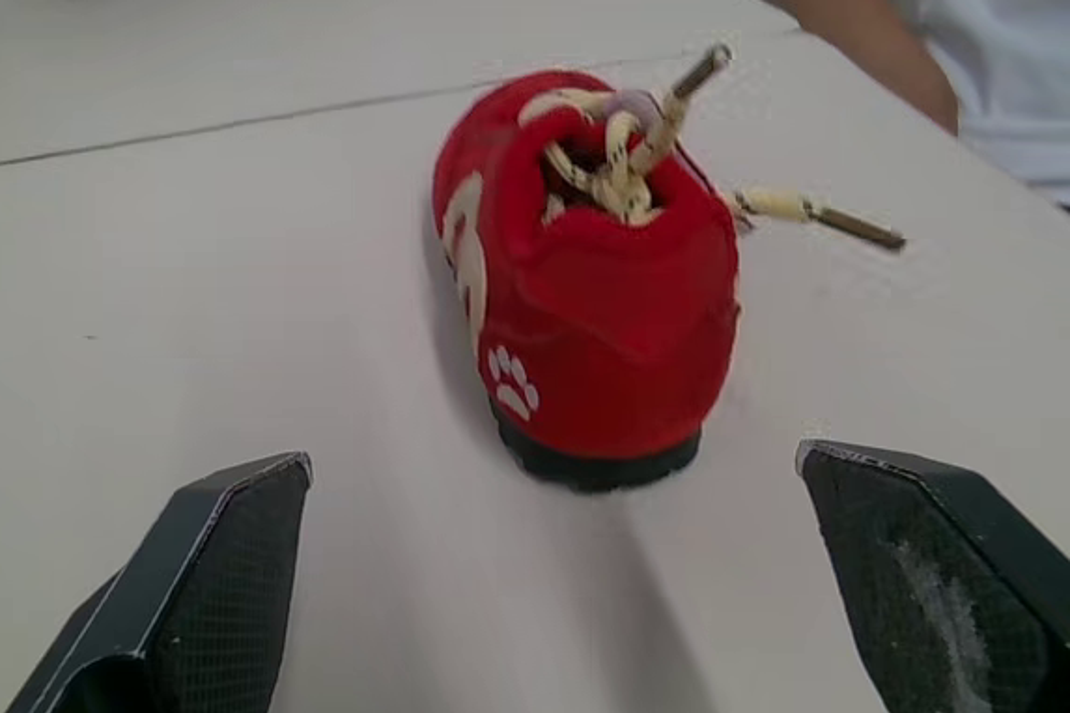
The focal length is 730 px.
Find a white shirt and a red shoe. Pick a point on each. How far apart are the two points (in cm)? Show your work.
White shirt: pixel (1001, 51), depth ≈ 56.0 cm
Red shoe: pixel (604, 318), depth ≈ 14.0 cm
Gap across the image ≈ 47.7 cm
Depth gap = 56.0 - 14.0 = 42.0 cm
Straight-line distance = sqrt(gap across the image^2 + depth gap^2) = sqrt(47.7^2 + 42.0^2) = 63.6 cm
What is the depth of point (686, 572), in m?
0.151
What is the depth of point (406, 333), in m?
0.198
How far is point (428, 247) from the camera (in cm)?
22.2
